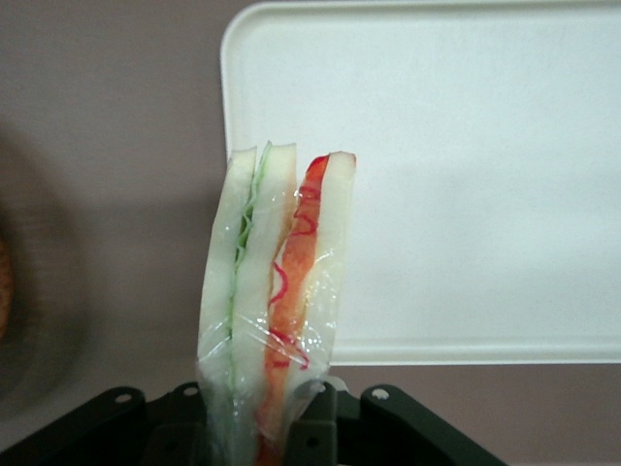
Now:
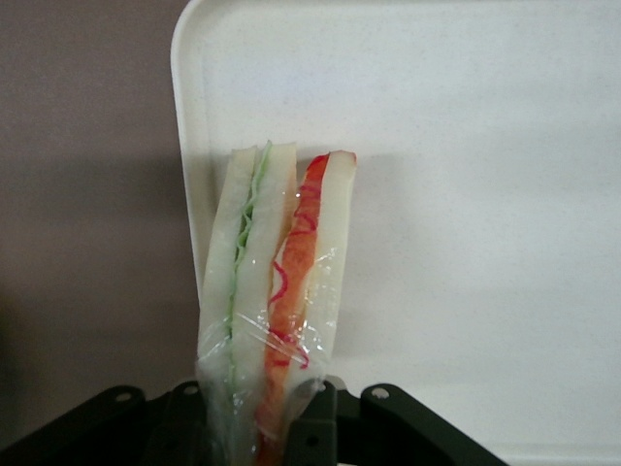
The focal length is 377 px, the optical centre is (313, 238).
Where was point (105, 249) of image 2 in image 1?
[168, 193]
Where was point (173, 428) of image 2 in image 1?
on the gripper
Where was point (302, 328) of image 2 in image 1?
moved
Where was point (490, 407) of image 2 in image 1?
[440, 308]
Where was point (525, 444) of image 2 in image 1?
[466, 337]
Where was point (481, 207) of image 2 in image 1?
[426, 160]
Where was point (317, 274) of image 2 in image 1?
moved
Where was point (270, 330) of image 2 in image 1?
moved
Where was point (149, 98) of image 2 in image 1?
[206, 87]
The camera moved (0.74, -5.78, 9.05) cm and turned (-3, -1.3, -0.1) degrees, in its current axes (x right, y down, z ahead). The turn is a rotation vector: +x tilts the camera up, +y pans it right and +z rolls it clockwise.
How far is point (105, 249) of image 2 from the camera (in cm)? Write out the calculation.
Match in image 1: (168, 193)
Lens distortion: small
Corrected for the turn = (168, 193) rotated by (3, 1.3, 0.1) degrees = (177, 173)
Shift in y = 173 - 249 = -76 px
Pixels from centre = 173 - 238 = -65 px
Depth = (focal length * move down - pixels from centre * move ahead) / shift = (377 * (-5.78) - (-65) * 9.05) / (-76) = (-2179.06 - (-588.25)) / (-76) = -1590.81 / (-76) = 20.9 cm
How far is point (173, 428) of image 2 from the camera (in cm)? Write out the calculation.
Match in image 1: it moves with the camera, so can't triangulate
Depth by eye ~ 9.1 cm
